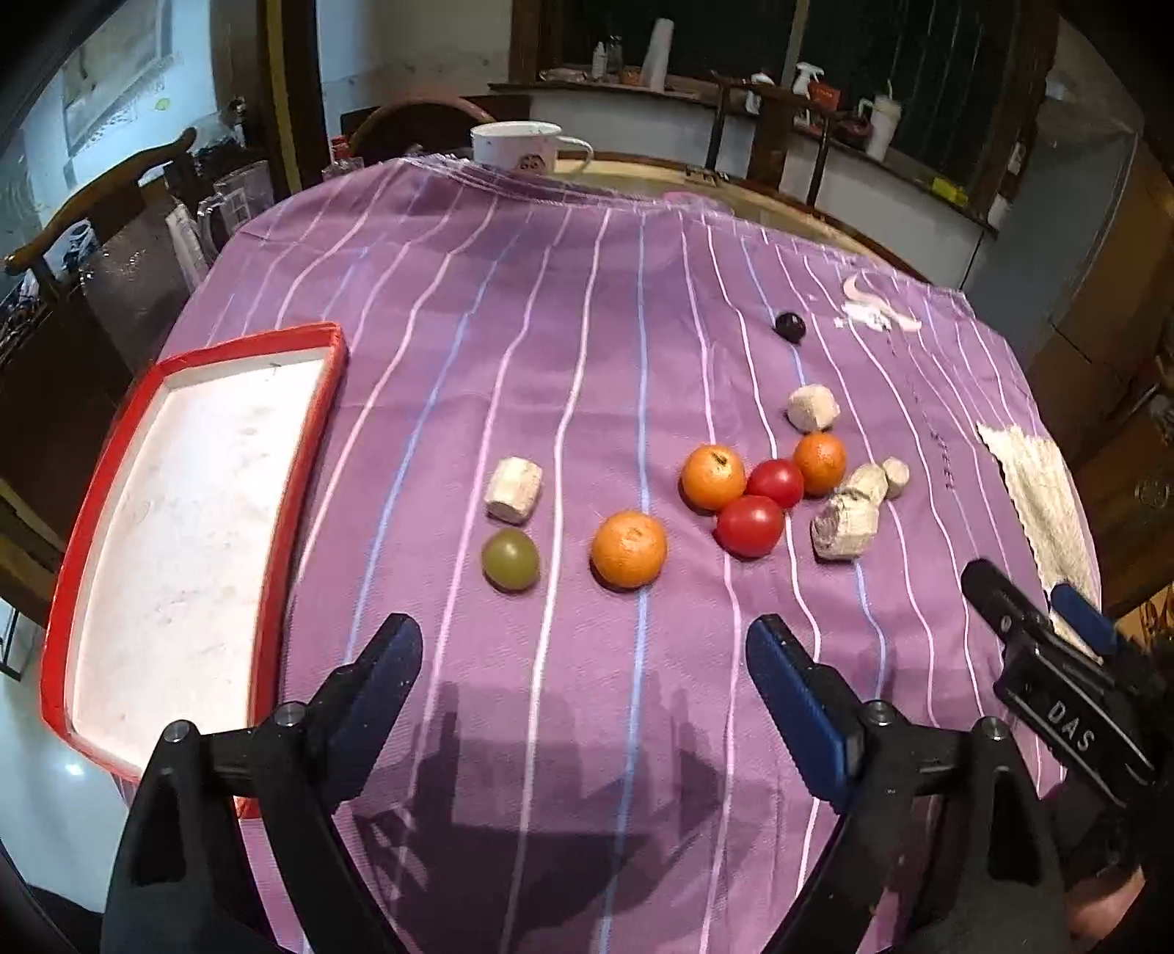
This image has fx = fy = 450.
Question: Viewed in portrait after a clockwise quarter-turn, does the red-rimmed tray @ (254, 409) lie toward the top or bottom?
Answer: top

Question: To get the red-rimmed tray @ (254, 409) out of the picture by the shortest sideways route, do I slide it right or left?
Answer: left

